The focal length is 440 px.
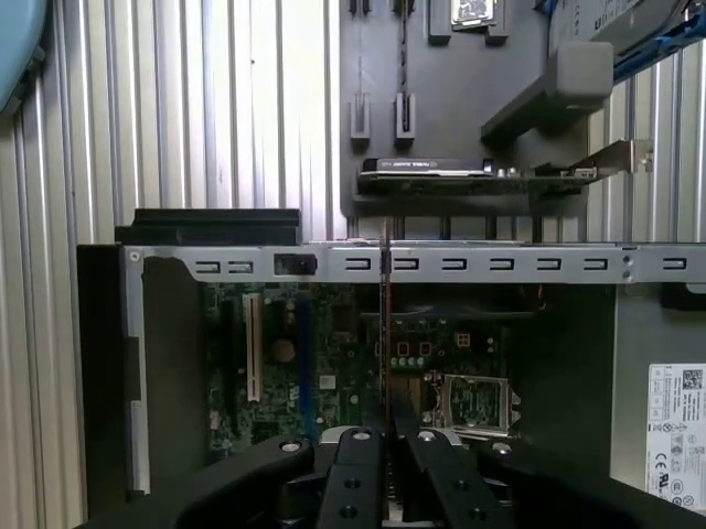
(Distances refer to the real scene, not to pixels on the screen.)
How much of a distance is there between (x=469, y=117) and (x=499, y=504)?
1.076ft

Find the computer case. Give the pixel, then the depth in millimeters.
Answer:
[498,265], 200 millimeters

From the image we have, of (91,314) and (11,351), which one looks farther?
(11,351)

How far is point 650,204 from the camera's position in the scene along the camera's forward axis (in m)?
0.370

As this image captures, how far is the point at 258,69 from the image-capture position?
1.172 ft

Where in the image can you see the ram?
(383, 319)

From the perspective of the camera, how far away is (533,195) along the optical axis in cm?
35.4

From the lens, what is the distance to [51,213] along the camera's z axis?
362 millimetres

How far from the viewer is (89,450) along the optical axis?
0.207 meters

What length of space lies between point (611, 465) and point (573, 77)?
0.663ft

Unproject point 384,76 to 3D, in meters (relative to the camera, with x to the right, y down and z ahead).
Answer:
(0.025, -0.156, 0.351)

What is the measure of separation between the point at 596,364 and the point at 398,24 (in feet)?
0.951

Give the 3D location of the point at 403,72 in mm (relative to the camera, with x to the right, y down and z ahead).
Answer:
(40, -160, 351)

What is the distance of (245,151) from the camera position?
0.361 m

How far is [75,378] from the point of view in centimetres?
37.1

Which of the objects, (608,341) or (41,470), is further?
(41,470)

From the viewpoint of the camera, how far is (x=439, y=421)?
1.186 feet

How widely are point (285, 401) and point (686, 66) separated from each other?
1.444 ft
